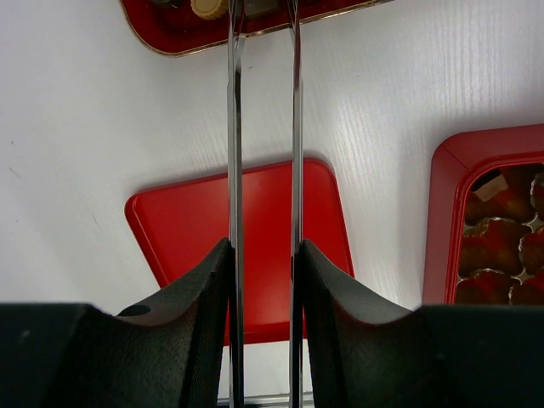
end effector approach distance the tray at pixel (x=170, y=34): 0.15 metres.
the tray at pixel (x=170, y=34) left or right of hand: Left.
